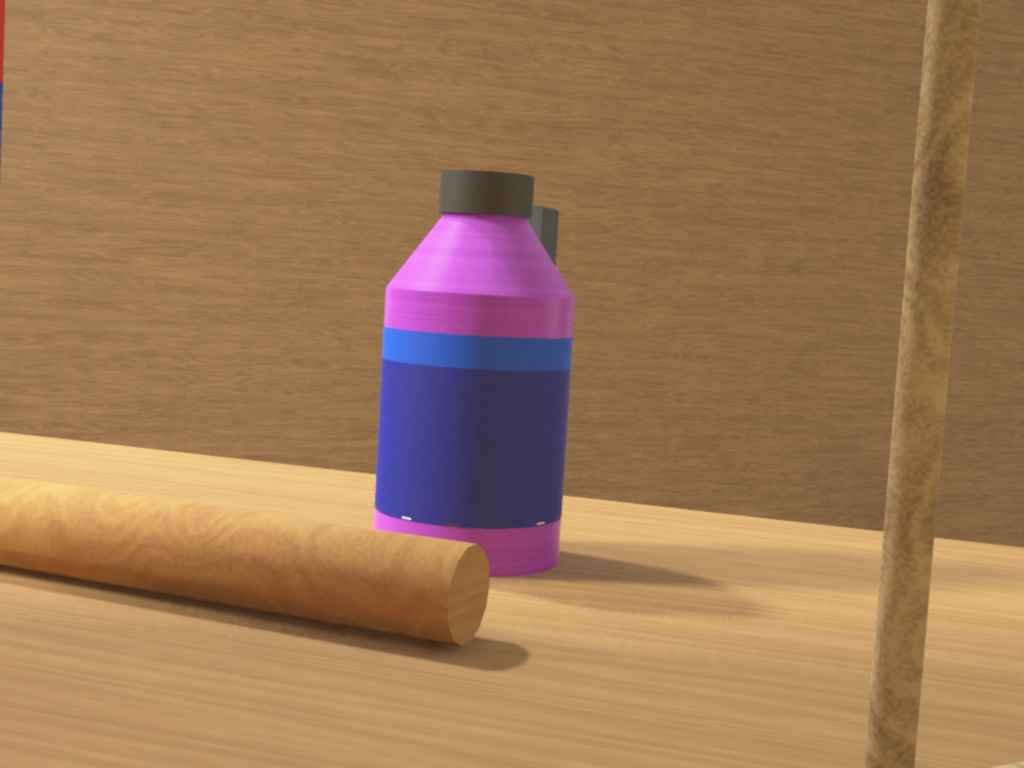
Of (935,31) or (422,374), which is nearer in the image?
(935,31)

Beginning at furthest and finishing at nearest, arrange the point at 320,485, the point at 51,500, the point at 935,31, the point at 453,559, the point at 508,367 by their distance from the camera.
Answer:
the point at 320,485, the point at 508,367, the point at 51,500, the point at 453,559, the point at 935,31

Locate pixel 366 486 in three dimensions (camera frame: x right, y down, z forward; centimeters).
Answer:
(-6.1, 4.3, 55.9)

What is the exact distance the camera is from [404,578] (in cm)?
32.1

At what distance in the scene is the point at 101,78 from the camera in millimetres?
3505

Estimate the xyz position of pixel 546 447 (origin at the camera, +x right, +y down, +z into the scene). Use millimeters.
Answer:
(11, 20, 412)

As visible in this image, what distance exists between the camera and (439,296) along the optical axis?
0.400m

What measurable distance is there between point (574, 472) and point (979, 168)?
5.758ft

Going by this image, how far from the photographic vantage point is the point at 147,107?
3.552 meters

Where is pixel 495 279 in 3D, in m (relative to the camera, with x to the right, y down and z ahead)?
(-0.005, -0.031, 0.401)

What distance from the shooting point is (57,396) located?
11.630 feet

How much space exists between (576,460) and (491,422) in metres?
3.700

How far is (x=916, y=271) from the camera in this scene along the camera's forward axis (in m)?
0.204

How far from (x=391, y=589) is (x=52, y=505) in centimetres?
10.7

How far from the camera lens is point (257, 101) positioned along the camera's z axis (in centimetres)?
365.1

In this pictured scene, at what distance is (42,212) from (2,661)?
11.213 ft

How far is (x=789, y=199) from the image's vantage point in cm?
425.9

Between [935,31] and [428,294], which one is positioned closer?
[935,31]

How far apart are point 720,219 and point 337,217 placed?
122.0 cm

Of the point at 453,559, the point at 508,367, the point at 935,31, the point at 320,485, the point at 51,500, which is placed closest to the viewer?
the point at 935,31

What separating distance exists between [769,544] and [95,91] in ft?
10.979

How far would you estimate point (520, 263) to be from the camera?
40.7 centimetres

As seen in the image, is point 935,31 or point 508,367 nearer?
point 935,31
